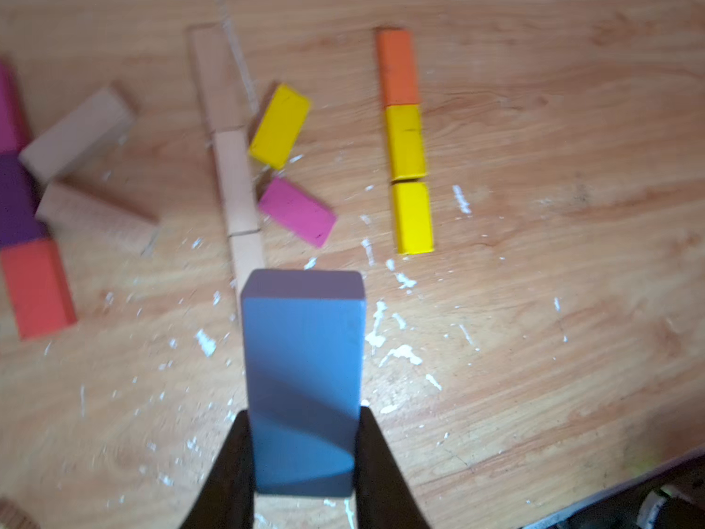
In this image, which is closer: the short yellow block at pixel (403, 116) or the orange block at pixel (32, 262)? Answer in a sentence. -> Comparing how far the short yellow block at pixel (403, 116) and the orange block at pixel (32, 262) are from the camera, the nearer is the orange block.
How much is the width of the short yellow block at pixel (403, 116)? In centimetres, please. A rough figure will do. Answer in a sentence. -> For the short yellow block at pixel (403, 116), the width is 3 centimetres.
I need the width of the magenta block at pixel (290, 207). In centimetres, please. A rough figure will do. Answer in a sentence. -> Side to side, the width of the magenta block at pixel (290, 207) is about 3 centimetres.
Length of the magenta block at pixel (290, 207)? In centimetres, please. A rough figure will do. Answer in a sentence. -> The maximum extent of the magenta block at pixel (290, 207) is roughly 6 centimetres.
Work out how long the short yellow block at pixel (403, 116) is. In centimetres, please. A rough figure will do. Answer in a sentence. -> The longest side of the short yellow block at pixel (403, 116) is approximately 6 centimetres.
